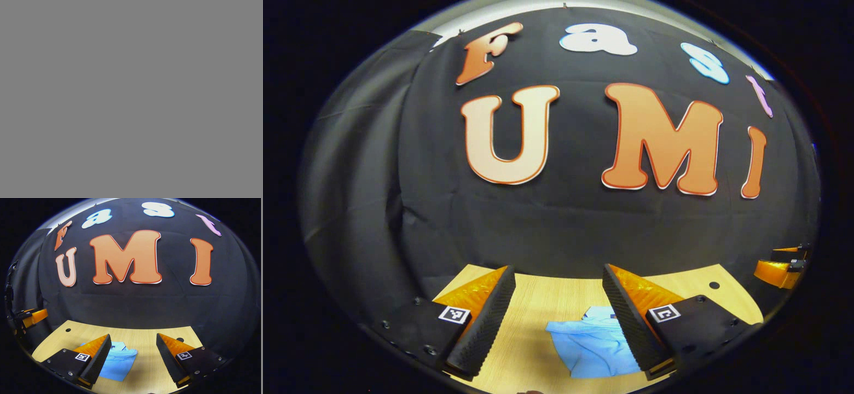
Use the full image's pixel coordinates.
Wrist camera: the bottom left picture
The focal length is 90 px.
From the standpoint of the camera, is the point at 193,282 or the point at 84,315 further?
the point at 84,315

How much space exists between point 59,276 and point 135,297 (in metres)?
0.565

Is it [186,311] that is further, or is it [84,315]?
[84,315]

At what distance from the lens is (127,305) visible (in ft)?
1.619

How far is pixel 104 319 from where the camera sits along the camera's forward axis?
0.583m

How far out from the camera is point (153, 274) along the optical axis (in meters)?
0.385

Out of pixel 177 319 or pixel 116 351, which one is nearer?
pixel 116 351

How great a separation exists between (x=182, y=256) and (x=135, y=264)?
23.5 centimetres

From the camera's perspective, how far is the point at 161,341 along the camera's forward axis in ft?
0.367

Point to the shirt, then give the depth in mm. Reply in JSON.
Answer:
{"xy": [119, 362], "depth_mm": 301}

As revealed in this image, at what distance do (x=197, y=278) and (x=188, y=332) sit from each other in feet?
1.379

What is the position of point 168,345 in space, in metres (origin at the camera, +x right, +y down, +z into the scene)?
(0.052, 0.075, 0.091)

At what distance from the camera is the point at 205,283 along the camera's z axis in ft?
1.146

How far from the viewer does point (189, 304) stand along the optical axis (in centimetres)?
42.6

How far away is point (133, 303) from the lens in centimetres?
48.1

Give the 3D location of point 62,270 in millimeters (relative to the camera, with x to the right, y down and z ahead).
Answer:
(-476, -204, 442)

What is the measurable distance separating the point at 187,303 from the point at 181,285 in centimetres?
13.3

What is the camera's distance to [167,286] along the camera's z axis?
40.3cm
